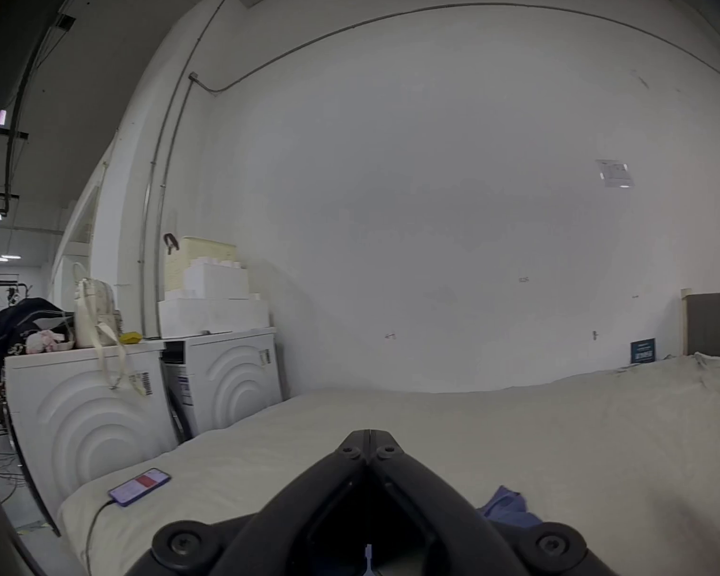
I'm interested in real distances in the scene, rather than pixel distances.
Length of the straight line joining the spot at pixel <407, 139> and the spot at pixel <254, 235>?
1.065 metres
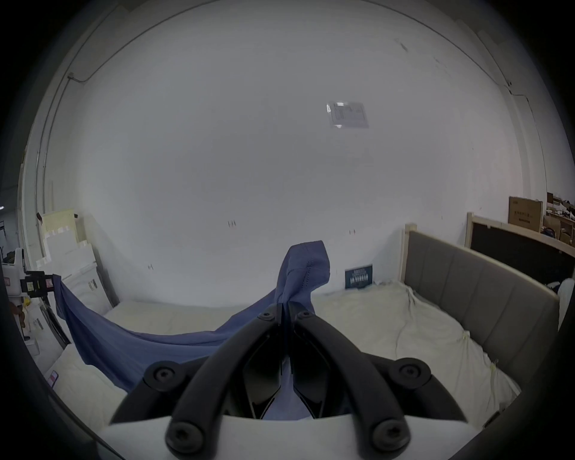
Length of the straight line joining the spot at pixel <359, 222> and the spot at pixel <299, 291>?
0.817 metres
